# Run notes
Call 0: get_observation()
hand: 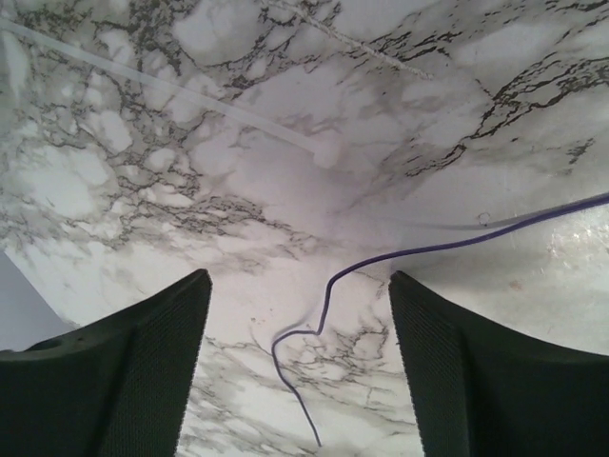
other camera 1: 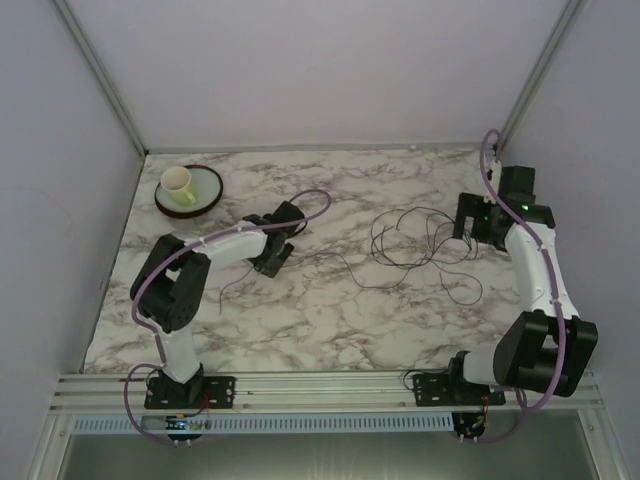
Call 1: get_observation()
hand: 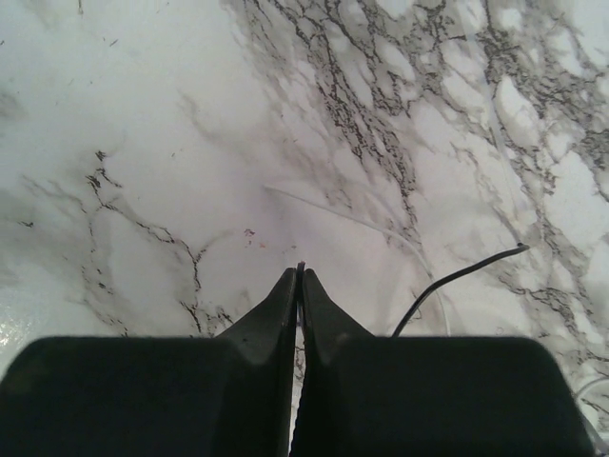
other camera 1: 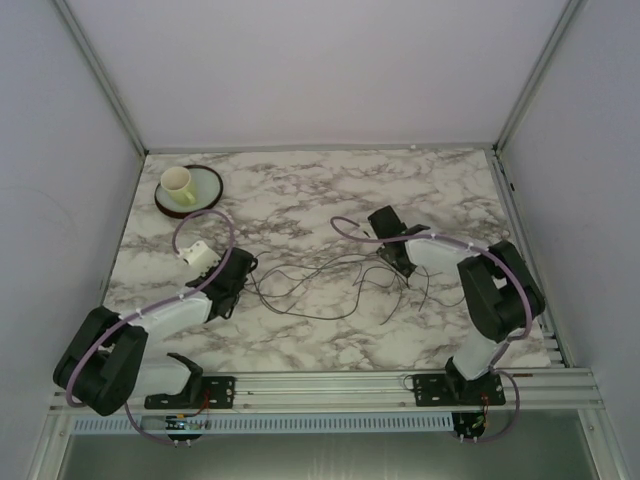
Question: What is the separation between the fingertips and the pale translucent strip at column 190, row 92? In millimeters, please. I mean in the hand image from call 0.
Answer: 86 millimeters.

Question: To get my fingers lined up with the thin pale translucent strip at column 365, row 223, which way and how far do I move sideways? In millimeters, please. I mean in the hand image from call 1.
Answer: 35 millimeters to the right.

